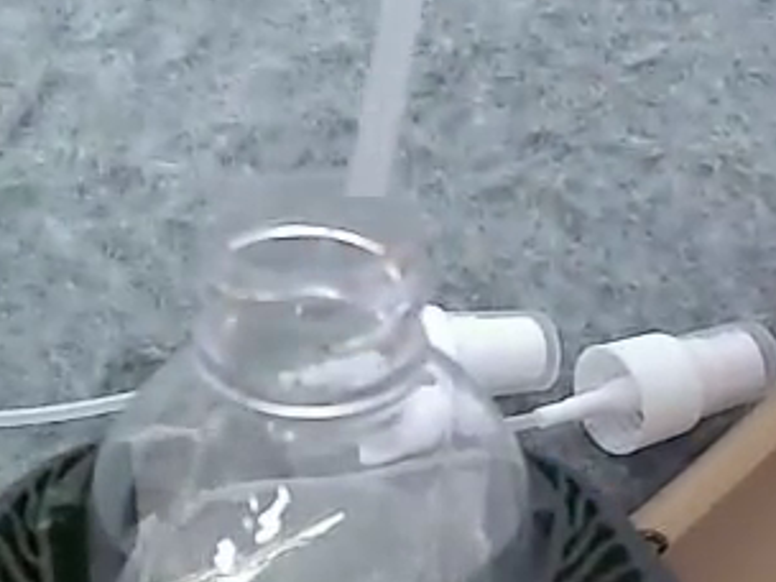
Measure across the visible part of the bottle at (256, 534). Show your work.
True size ≈ 4.4 cm
Endpoints: (100, 534), (529, 534)
Size in pixels = 529 - 100 = 429 px
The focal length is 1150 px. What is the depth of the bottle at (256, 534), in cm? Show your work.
Depth = focal length × true size / size in pixels = 1150 × 4.4 / 429 = 11.8 cm
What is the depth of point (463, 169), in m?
0.303
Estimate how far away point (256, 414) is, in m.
0.119
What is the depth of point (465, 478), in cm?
11.9
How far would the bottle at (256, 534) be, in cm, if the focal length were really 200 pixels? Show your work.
Depth = focal length × true size / size in pixels = 200 × 4.4 / 429 = 2.1 cm
